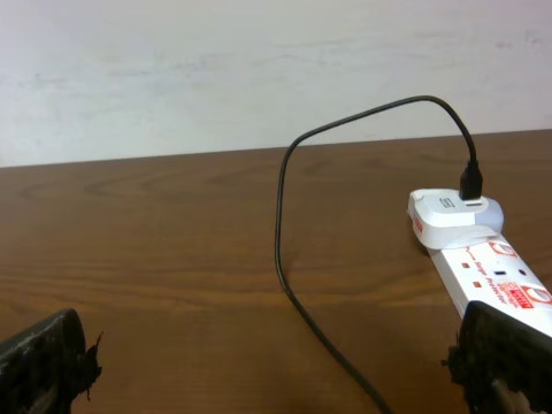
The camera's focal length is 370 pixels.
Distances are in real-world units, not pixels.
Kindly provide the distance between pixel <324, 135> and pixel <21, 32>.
around 19.2 inches

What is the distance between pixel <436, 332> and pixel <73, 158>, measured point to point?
around 24.8 inches

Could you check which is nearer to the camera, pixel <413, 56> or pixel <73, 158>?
pixel <413, 56>

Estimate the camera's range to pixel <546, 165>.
around 18.6 inches

